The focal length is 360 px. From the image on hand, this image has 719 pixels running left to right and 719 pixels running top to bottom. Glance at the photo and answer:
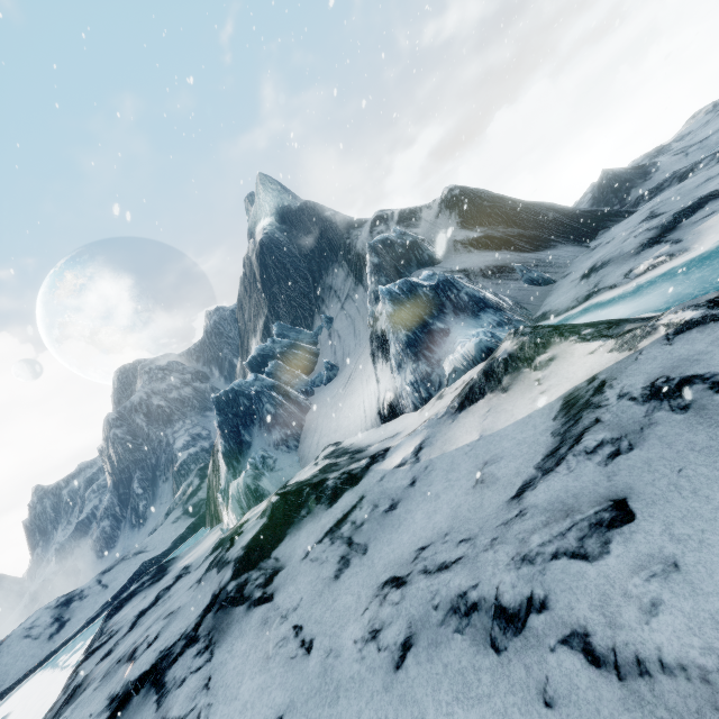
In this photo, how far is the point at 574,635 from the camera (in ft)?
10.6

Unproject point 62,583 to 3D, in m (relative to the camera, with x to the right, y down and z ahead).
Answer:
(-43.03, 32.46, 52.06)

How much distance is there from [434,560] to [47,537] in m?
100

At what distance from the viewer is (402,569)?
594cm

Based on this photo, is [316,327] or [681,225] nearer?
[681,225]

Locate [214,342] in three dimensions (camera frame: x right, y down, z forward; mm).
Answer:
(-30200, -3615, 74625)

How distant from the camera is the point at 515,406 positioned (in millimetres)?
8430

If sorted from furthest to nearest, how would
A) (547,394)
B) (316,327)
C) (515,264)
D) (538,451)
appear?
(316,327), (515,264), (547,394), (538,451)

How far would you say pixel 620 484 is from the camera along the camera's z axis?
13.9 ft

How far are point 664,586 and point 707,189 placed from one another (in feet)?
71.4

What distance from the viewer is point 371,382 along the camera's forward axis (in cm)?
2061

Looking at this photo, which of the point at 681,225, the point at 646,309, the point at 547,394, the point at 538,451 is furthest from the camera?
the point at 681,225

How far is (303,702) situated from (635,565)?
14.2 feet

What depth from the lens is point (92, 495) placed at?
67875 mm

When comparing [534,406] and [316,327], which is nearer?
[534,406]

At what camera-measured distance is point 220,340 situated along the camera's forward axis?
7375 cm

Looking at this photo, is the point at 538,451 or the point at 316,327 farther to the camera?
the point at 316,327

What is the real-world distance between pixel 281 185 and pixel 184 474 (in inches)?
1708

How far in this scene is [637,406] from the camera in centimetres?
505

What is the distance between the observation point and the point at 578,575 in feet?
11.9

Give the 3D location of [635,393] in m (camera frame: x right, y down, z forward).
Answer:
(4.03, 0.50, 5.25)

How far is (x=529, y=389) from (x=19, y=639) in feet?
138

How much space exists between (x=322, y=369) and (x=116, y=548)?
49.1 metres
